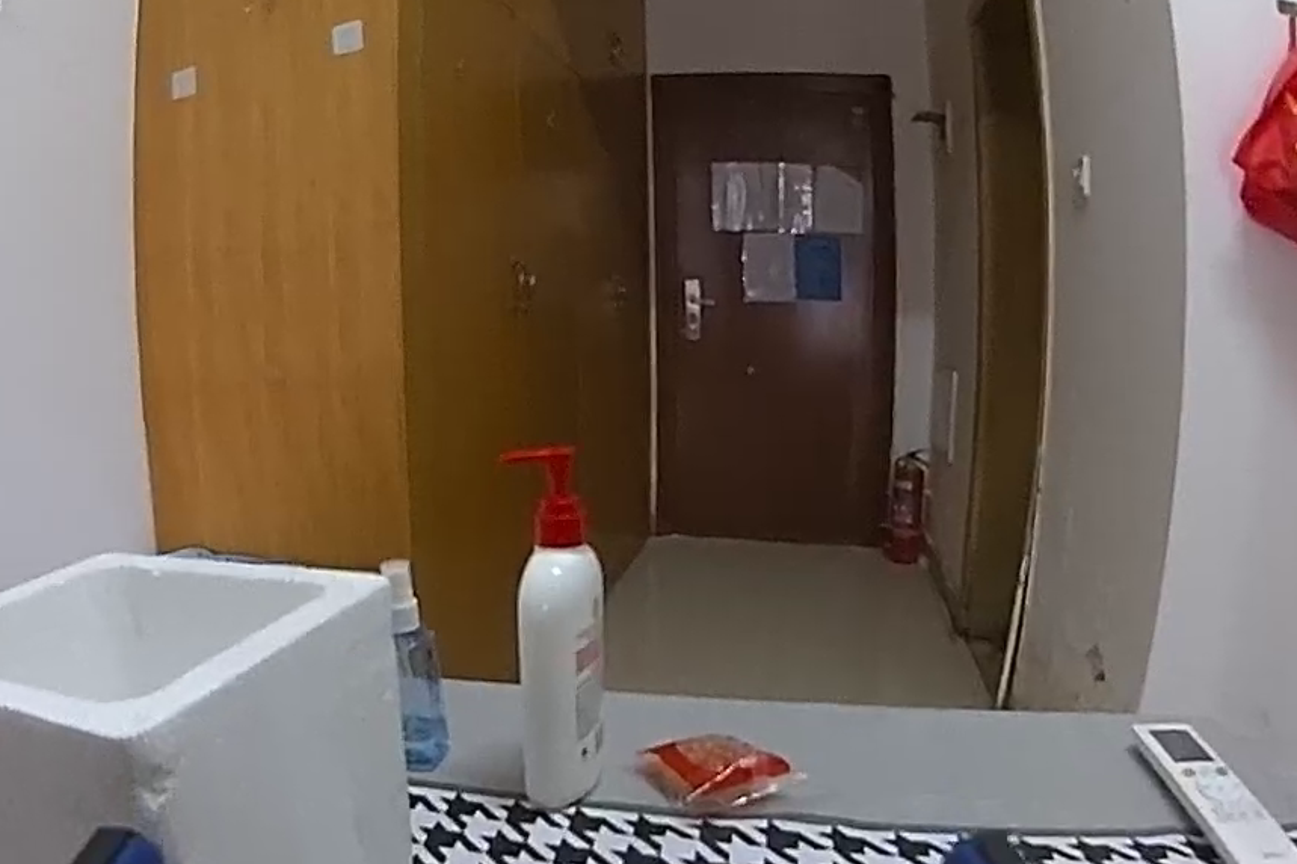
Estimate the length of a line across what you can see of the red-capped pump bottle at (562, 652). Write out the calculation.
Actual span ≈ 19.9 cm
Edges: (549, 448), (572, 804)
Span in the image = sqrt((572 - 549)^2 + (804 - 448)^2) = 357 px
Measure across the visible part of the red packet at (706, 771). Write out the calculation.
Actual span ≈ 8.8 cm
Edges: (643, 771), (791, 771)
Span in the image = 791 - 643 = 148 px
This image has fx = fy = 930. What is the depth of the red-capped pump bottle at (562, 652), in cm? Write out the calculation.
Distance = focal length * actual span / span in the image = 930 * 19.9 / 357 = 51.8 cm
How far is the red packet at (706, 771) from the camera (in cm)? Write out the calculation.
Distance = focal length * actual span / span in the image = 930 * 8.8 / 148 = 55.3 cm
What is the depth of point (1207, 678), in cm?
120.9
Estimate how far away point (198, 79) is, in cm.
150.6
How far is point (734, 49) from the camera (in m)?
3.490
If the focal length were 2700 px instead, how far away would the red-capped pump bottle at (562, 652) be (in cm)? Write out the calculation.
Distance = focal length * actual span / span in the image = 2700 * 19.9 / 357 = 150.5 cm
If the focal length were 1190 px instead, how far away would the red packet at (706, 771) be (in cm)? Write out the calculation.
Distance = focal length * actual span / span in the image = 1190 * 8.8 / 148 = 70.8 cm
